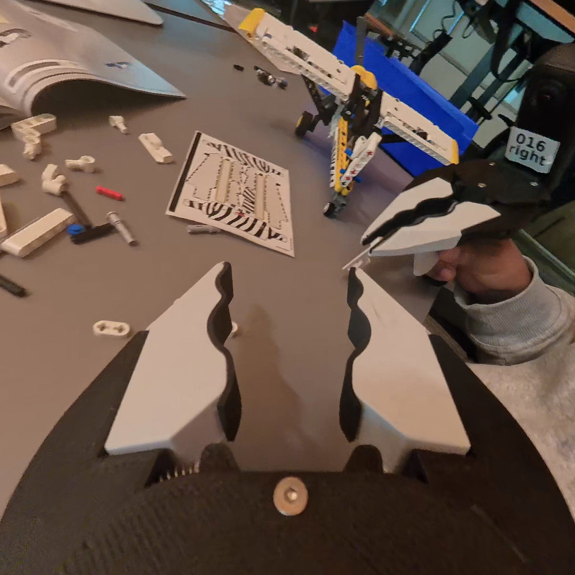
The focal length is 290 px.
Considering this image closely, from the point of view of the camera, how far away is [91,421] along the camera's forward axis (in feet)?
0.22

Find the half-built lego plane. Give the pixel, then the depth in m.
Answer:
(347, 100), 0.330 m

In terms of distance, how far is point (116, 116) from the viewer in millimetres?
254

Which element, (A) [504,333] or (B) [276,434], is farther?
(A) [504,333]

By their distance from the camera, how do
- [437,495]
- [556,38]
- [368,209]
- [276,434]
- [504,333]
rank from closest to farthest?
[437,495] → [276,434] → [504,333] → [368,209] → [556,38]

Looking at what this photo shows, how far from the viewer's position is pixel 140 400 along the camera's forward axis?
2.80 inches

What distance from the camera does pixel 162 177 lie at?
0.24 metres

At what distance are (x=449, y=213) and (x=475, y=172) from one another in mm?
67

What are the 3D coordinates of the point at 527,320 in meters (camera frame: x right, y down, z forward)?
(0.226, 0.032, 0.267)

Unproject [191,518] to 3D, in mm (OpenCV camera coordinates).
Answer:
(-16, 38, 46)

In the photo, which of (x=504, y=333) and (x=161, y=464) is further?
(x=504, y=333)

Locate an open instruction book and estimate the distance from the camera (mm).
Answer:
(23, 62), 209 mm

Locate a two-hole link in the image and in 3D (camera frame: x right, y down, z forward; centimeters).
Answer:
(111, 327), at (-8.9, 2.1, 15.1)

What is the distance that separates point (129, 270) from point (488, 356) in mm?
353

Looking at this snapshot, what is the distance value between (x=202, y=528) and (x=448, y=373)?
0.07 metres

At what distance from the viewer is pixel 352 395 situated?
7.5cm

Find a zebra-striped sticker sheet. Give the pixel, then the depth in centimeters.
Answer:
(238, 194), 26.8 centimeters

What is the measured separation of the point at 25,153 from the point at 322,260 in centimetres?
22.1

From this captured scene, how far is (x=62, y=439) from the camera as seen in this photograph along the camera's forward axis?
0.206 feet

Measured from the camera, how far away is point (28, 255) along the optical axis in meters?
0.16

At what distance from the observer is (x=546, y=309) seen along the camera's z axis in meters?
0.26
